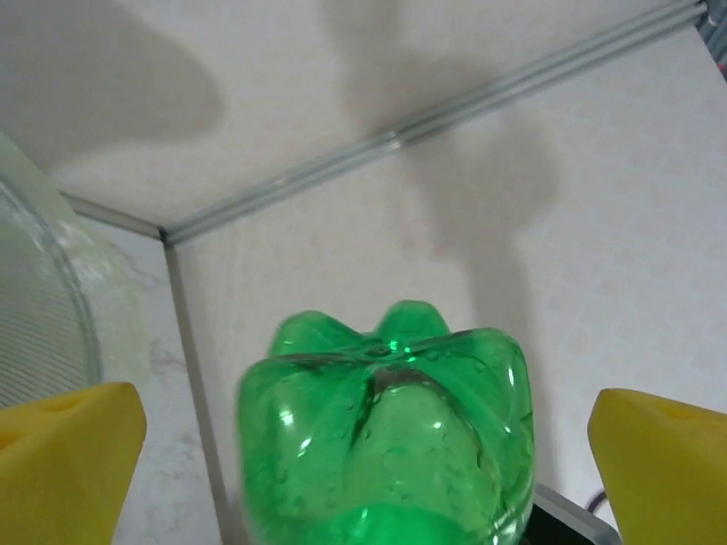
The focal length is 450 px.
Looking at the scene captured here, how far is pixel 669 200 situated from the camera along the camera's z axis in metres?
0.637

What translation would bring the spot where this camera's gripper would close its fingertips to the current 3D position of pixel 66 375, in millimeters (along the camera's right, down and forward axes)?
(-163, 28, 147)

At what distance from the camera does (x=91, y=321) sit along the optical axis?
0.809 feet

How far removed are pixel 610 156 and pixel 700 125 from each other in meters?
0.124

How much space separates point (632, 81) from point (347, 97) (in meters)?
0.439

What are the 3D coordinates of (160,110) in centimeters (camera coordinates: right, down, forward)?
(-25.0, -19.8, 54.8)

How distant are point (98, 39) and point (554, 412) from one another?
72.0 centimetres

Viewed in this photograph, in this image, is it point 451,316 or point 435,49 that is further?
point 451,316

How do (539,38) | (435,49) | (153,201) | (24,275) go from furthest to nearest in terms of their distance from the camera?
(153,201) → (539,38) → (435,49) → (24,275)

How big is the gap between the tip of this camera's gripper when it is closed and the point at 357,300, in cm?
65.7

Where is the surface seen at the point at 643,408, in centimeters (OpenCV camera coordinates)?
(5.1, 2.5, 7.9)

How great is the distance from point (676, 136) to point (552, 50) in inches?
8.74

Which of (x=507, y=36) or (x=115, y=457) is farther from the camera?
(x=507, y=36)

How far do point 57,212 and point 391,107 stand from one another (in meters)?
0.545

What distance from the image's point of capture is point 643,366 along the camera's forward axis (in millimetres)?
617

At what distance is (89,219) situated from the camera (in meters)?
0.668

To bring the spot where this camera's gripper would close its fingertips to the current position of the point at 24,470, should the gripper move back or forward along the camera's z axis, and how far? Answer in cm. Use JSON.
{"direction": "back", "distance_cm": 3.1}

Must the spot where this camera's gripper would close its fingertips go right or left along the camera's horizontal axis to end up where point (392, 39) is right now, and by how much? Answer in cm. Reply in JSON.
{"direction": "right", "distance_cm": 3.7}

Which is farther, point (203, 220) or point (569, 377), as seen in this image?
point (203, 220)

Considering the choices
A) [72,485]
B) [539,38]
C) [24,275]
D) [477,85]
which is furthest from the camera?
[477,85]

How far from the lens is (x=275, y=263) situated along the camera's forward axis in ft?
2.647

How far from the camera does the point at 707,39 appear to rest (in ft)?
2.141

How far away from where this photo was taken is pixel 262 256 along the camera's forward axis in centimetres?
81.7

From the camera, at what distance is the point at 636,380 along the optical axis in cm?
61.7

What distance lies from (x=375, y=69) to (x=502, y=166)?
0.858ft

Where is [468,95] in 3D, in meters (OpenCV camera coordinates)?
(0.172, -0.282, 0.716)

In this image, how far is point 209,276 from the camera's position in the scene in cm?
84.2
